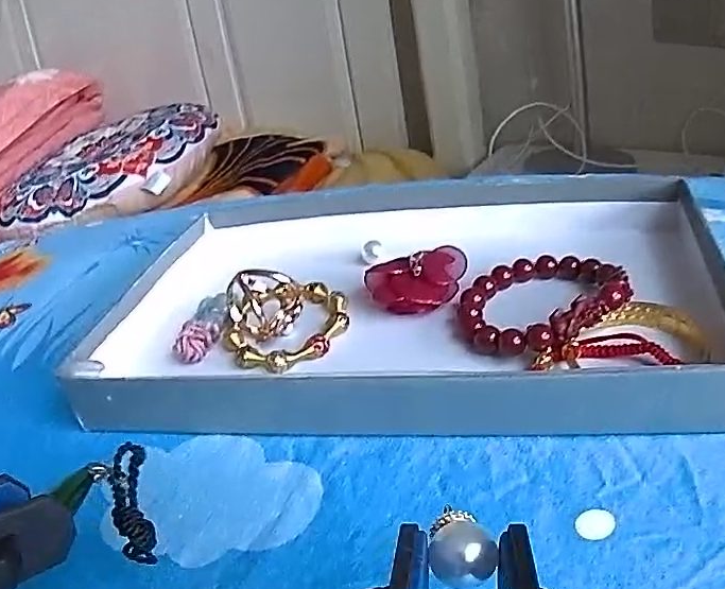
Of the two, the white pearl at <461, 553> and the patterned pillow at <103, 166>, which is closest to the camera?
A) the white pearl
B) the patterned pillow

A

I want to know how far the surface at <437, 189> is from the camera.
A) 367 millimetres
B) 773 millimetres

A

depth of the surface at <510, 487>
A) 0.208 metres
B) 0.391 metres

A

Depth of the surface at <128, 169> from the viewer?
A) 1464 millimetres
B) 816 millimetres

B

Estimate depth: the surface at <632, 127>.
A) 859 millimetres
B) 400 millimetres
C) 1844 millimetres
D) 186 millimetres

A

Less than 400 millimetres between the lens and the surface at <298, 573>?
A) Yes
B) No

A

